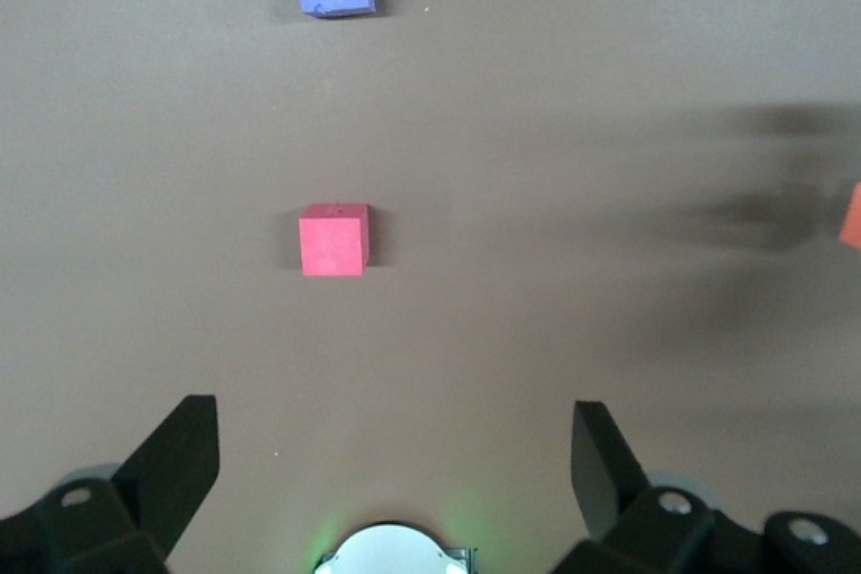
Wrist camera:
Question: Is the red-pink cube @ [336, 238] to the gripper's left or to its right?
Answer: left

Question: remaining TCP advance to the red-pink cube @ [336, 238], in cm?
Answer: approx. 42.5 centimeters

